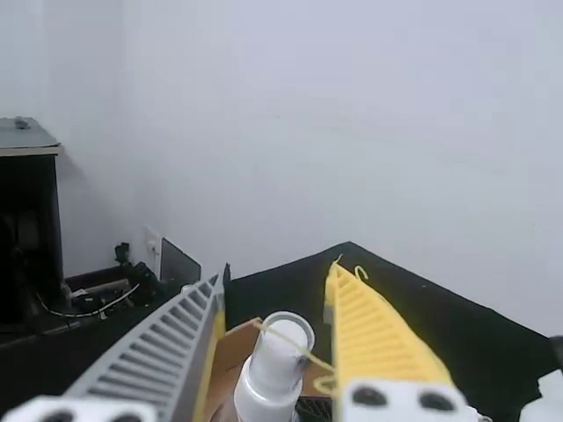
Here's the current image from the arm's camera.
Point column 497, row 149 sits 532 mm from the camera.
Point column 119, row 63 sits 1180 mm from the camera.
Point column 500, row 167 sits 534 mm from the camera.
